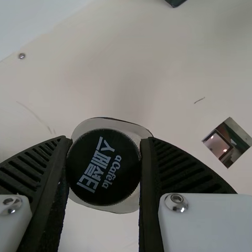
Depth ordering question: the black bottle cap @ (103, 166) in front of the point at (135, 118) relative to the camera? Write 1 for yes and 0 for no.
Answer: 1
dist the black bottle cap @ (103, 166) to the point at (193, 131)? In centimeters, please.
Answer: 28.5 cm
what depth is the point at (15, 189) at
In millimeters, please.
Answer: 79 mm
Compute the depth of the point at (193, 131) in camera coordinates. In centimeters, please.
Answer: 35.8 cm
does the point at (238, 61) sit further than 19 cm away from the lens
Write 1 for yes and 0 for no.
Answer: 1
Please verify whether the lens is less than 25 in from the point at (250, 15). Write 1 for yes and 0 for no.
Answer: 1
